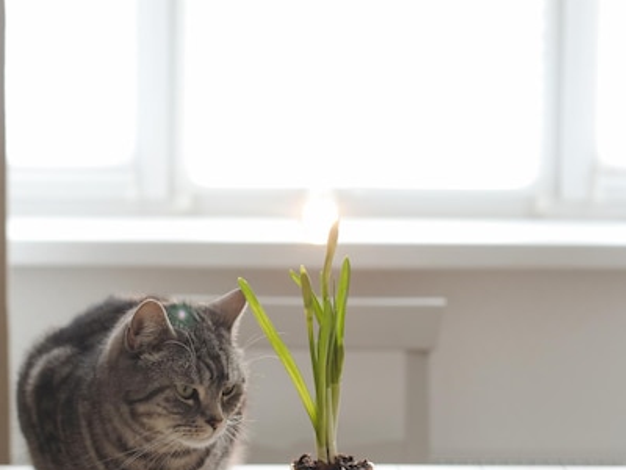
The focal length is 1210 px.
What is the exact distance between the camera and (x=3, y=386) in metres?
1.99

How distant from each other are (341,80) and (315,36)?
0.37 feet

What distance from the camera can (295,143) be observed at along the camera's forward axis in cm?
270

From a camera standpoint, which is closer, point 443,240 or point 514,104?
point 443,240

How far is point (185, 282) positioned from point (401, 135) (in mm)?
685

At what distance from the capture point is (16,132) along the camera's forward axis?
263cm

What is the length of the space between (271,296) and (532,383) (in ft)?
1.79

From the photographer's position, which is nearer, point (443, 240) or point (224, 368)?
point (224, 368)

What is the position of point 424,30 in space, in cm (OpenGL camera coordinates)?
(25, 45, -270)

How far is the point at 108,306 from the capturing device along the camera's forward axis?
4.86 feet

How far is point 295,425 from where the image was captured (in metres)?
2.32

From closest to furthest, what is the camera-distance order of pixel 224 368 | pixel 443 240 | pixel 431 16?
pixel 224 368
pixel 443 240
pixel 431 16

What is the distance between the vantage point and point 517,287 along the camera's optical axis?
7.77 feet

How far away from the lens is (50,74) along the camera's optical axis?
2629mm

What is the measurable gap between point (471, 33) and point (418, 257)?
0.70 metres

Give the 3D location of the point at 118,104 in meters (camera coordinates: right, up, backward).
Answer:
(-0.43, 0.29, -2.64)

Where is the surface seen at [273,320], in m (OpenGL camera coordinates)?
(-0.07, -0.14, -2.02)

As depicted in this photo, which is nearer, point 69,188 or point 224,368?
point 224,368

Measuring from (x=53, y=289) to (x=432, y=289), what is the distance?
73 cm

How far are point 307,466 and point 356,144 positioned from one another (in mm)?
1555

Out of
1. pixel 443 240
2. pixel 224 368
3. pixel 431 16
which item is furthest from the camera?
pixel 431 16

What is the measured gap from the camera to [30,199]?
262 cm

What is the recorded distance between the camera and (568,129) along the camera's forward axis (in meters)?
2.70
